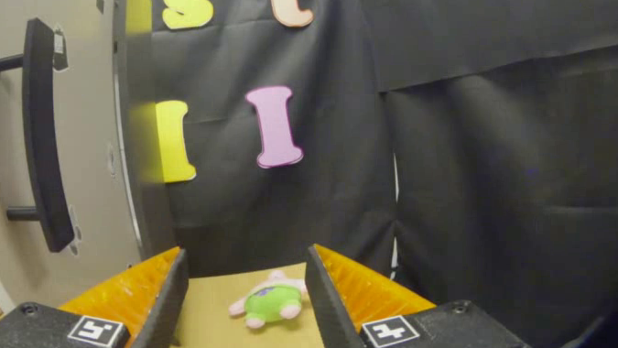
1. Is pixel (447, 250) in excess of 50 in from the lens? Yes or no?
no
2. Work out how far pixel (391, 156) is from the camera's viewpoint. (Unit: inches)
41.9 in
3. So how far away from us is pixel (34, 121) in this picture? (Unit: inches)
3.7 in
4. how far is pixel (88, 222) from pixel (34, 121) in real life
(Unit: inches)
6.7 in
5. what is distance of pixel (88, 222) to the camera
(Unit: inches)
8.7 in
